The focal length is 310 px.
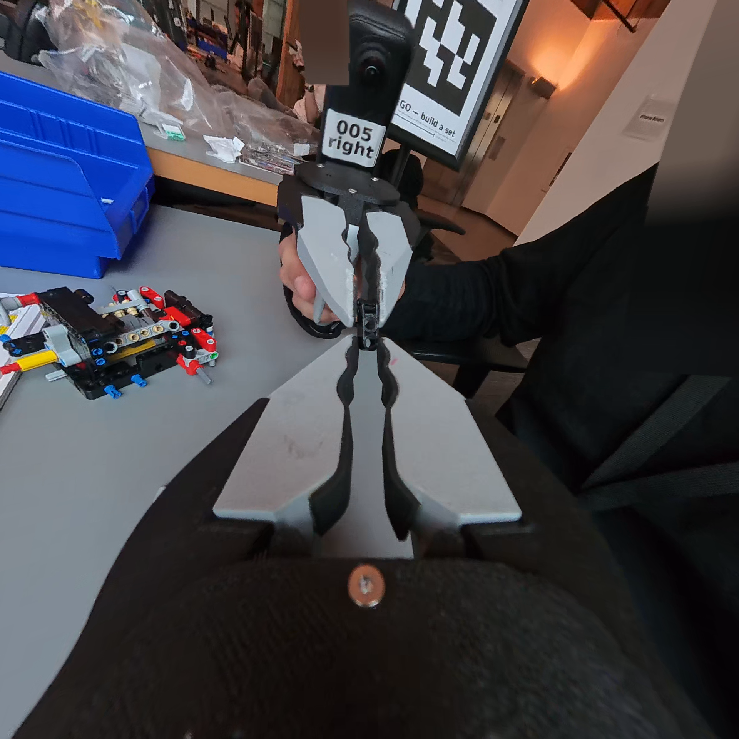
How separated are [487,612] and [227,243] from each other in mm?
478

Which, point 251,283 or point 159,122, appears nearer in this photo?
point 251,283

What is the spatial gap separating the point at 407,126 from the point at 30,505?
0.76 m

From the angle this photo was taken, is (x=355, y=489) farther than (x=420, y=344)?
No

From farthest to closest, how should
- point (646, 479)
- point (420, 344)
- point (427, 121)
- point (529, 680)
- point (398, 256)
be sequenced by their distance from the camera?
point (427, 121) > point (420, 344) > point (646, 479) > point (398, 256) > point (529, 680)

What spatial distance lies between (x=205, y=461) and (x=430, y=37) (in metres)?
0.79

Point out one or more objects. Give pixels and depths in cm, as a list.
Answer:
- grey table (160,439): 19.4 cm
- blue bin (60,179): 22.2 cm
- small black lego connector (370,325): 13.8 cm
- partly built model (119,340): 20.3 cm

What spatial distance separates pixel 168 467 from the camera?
0.18 metres

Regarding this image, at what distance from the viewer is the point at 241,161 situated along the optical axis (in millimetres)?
491

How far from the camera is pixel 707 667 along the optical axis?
17.1 centimetres

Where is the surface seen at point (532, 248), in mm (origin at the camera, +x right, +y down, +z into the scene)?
(198, -147, 377)

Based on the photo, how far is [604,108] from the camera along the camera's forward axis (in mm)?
2279

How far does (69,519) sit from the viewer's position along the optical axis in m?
0.15

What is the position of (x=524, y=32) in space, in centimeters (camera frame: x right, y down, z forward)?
(232.2, -504.5, 463.6)

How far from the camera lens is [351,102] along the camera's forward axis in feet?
0.64

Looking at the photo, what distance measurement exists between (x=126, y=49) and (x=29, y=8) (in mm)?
227

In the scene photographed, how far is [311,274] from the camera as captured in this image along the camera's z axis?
158 mm

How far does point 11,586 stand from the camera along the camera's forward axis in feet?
0.42
